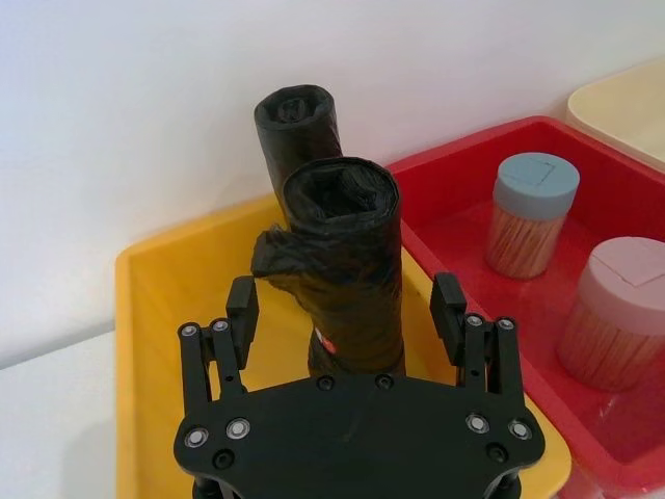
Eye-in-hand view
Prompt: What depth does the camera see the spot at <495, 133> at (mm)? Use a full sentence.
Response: In this image, the depth of the spot at <495, 133> is roughly 345 mm.

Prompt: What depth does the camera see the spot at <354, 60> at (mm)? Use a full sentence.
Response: In this image, the depth of the spot at <354, 60> is roughly 273 mm.

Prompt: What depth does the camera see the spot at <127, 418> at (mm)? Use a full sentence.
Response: In this image, the depth of the spot at <127, 418> is roughly 200 mm.

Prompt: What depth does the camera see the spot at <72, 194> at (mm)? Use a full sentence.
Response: In this image, the depth of the spot at <72, 194> is roughly 262 mm.

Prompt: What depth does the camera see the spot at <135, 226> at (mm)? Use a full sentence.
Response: In this image, the depth of the spot at <135, 226> is roughly 294 mm.

